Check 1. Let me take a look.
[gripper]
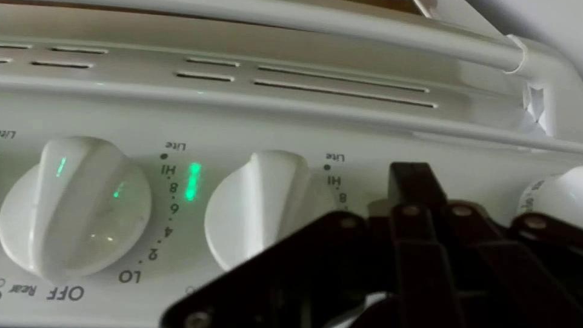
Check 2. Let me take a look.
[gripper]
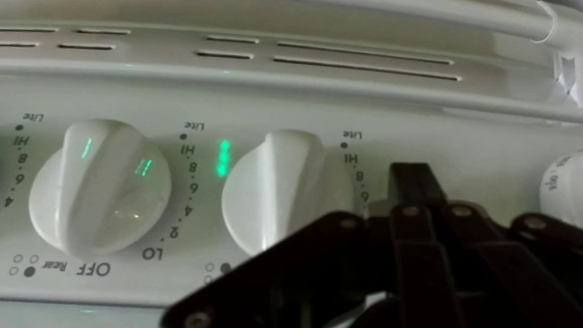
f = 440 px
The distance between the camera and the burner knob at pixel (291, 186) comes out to 0.154 m.
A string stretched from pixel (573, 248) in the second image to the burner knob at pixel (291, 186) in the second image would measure 0.085 m.
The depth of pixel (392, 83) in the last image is 0.235 m.
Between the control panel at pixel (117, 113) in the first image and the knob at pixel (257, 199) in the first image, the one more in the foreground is the knob.
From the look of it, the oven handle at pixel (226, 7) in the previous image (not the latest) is 0.220 m from the camera.
